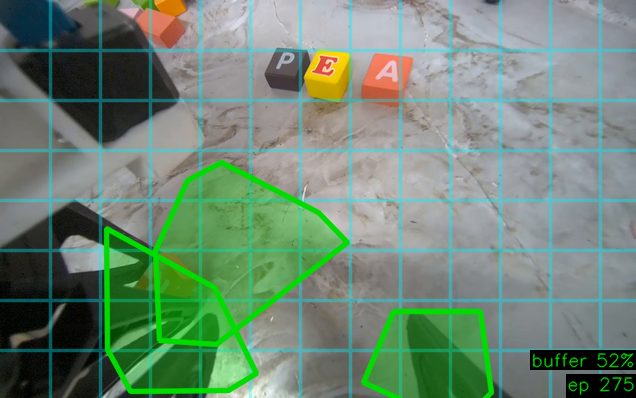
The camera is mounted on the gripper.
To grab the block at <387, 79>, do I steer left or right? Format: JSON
{"value": "right"}
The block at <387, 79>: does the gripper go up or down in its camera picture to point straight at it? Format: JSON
{"value": "up"}
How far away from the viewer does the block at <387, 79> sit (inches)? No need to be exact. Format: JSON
{"value_in": 6}
